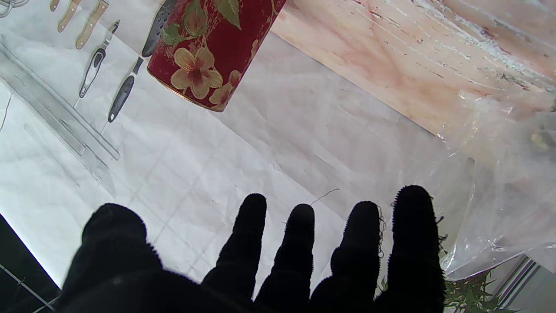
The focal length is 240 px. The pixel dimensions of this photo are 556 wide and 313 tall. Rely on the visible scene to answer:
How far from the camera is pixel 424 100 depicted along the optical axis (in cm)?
34.5

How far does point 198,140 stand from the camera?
58.5 cm

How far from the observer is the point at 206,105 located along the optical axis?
272 mm

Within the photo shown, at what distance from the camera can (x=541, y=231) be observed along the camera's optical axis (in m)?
0.145

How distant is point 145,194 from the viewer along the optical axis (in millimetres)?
623

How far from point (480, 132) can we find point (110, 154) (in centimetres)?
76.9

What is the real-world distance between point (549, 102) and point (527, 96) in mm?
12

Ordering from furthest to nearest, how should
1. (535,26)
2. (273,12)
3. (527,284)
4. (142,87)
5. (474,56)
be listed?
1. (142,87)
2. (527,284)
3. (273,12)
4. (474,56)
5. (535,26)

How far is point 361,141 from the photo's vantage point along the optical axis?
51.4 centimetres

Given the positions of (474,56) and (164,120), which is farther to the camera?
(164,120)

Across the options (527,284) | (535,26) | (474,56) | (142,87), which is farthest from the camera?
(142,87)

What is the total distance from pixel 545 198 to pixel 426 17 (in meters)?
0.149

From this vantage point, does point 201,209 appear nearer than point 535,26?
No

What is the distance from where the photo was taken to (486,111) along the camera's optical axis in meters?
0.176

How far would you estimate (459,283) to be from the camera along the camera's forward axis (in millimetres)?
450

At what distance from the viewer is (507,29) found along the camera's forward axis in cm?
14.4

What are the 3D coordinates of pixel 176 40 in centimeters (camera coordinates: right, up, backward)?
(-9.8, 11.9, -23.0)

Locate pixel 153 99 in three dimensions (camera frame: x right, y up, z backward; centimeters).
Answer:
(-31.9, 16.2, -60.7)

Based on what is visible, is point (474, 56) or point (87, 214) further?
point (87, 214)

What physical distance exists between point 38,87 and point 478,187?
1.026 meters

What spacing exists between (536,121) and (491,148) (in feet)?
0.094

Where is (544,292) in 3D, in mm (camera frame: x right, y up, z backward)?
(518, -251, -444)

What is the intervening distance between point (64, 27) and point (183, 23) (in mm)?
715
